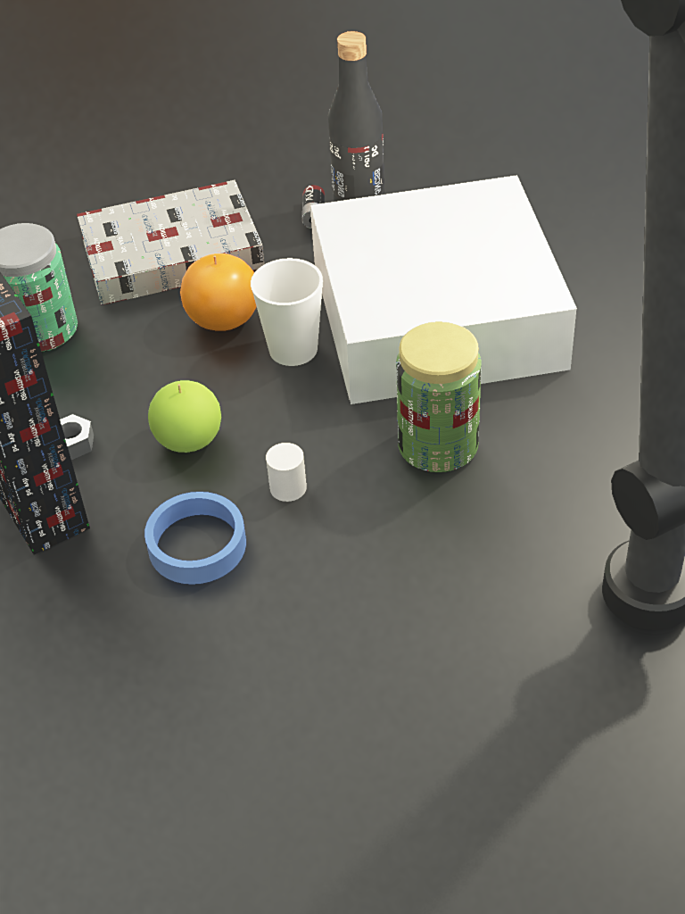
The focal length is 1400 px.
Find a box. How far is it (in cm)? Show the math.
Pixel: (441, 275)
Edge pixels: (326, 305), (558, 269)
Span in the image = sqrt((558 - 326)^2 + (305 - 269)^2) = 235 px
Real span ≈ 24.5 cm
Distance = focal length * real span / span in the image = 1400 * 24.5 / 235 = 146.0 cm
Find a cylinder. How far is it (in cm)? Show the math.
Pixel: (286, 471)
Edge pixels: (283, 444), (290, 500)
Span in the image = sqrt((290 - 283)^2 + (500 - 444)^2) = 56 px
Real span ≈ 5.5 cm
Distance = focal length * real span / span in the image = 1400 * 5.5 / 56 = 137.5 cm
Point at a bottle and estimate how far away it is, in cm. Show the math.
Pixel: (355, 126)
Edge pixels: (352, 31), (357, 197)
Span in the image = sqrt((357 - 352)^2 + (197 - 31)^2) = 166 px
Real span ≈ 18.8 cm
Distance = focal length * real span / span in the image = 1400 * 18.8 / 166 = 158.6 cm
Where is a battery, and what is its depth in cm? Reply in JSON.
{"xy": [309, 199], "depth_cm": 162.8}
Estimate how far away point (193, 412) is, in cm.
134.8
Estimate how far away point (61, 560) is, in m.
1.306
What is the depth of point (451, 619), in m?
1.238
